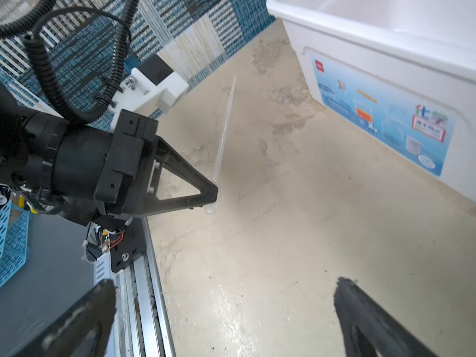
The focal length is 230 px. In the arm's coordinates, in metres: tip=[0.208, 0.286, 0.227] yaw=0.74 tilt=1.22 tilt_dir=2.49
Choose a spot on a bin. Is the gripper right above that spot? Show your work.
Bin: pixel (400, 120)
Where the gripper would land: (314, 343)
Error right in the image ≈ 0.143 m
Error up in the image ≈ 0.164 m
Image right, in the arm's axes = (cos(yaw), sin(yaw)) = (cos(0.74), sin(0.74)) = (0.738, 0.674)
Image up, in the arm's axes = (-sin(yaw), cos(yaw)) = (-0.674, 0.738)
Move = error right · image right + error up · image up = 0.143 · (0.738, 0.674) + 0.164 · (-0.674, 0.738) = (-0.005, 0.217) m
New position = tip + move = (0.208, 0.286) + (-0.005, 0.217) = (0.203, 0.503) m
Length of the move = √((-0.005)² + 0.217²) = 0.217 m
Lined up (within 0.02 m)? 0.217 ≥ 0.02, so no
